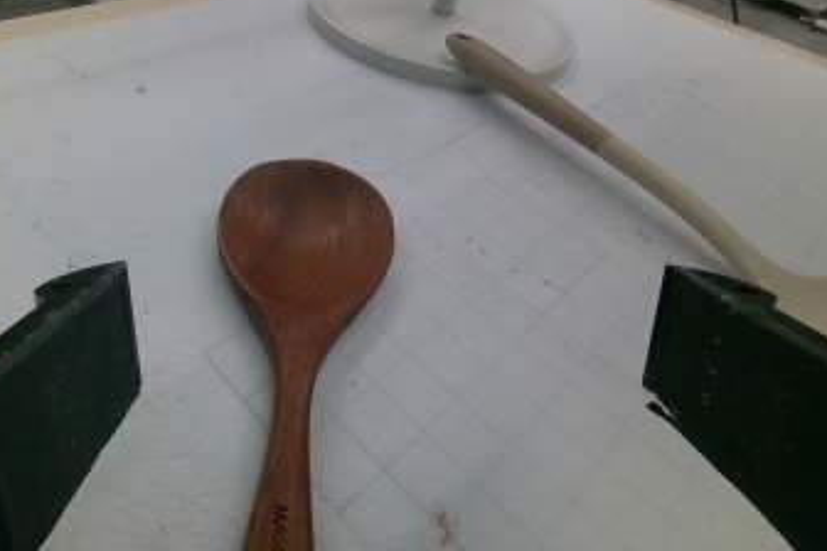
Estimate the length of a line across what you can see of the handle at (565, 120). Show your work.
True size ≈ 22.2 cm
Edge pixels: (453, 35), (773, 277)
Apparent size = √((773 - 453)² + (277 - 35)²) = 401 px
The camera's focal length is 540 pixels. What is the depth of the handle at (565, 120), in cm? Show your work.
Distance = focal length · true size / apparent size = 540 · 22.2 / 401 = 29.9 cm
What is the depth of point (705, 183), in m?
0.311
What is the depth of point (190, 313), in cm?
20.1
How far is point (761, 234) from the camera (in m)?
0.284
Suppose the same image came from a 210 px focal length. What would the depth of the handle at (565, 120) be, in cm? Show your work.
Distance = focal length · true size / apparent size = 210 · 22.2 / 401 = 11.6 cm
